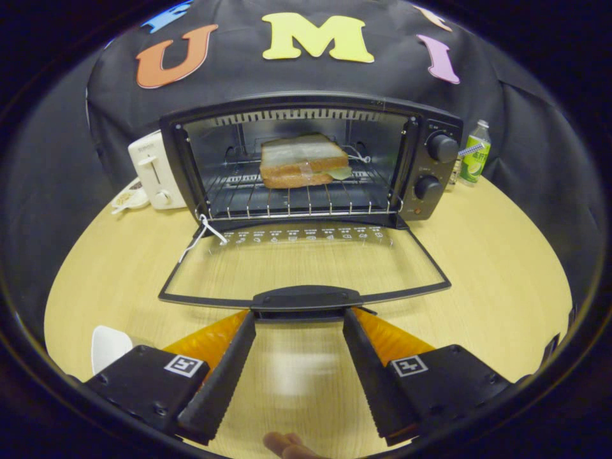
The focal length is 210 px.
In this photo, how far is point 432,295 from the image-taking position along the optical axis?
7.19 inches

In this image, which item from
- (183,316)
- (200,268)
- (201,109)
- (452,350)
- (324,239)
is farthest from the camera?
(324,239)

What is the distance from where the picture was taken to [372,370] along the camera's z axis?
7.1 cm

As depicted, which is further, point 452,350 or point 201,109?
point 201,109

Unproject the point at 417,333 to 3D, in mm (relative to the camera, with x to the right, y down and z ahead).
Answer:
(104, 108, 149)

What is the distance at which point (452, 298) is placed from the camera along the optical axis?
0.175 m

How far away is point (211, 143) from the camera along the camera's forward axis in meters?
0.241

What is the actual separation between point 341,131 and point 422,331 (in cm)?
40.4

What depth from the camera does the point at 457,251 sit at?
0.765 feet

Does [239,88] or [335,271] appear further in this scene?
[239,88]

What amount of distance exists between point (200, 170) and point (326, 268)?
19.3cm

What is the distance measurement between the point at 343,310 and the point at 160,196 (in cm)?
33.1

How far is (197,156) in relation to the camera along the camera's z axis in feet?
0.656

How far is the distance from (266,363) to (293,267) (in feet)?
0.392

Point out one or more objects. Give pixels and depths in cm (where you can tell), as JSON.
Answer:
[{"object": "toaster oven", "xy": [312, 159], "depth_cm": 22.0}, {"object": "green bottle", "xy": [477, 157]}, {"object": "door handle", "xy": [305, 298], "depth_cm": 14.4}, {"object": "wire rack", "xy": [296, 194]}, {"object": "white toaster", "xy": [157, 171], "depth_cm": 25.2}]

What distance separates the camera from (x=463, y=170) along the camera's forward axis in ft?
1.198

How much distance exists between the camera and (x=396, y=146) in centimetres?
20.5

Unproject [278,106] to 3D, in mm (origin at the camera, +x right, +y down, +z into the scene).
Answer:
(-23, -124, 152)
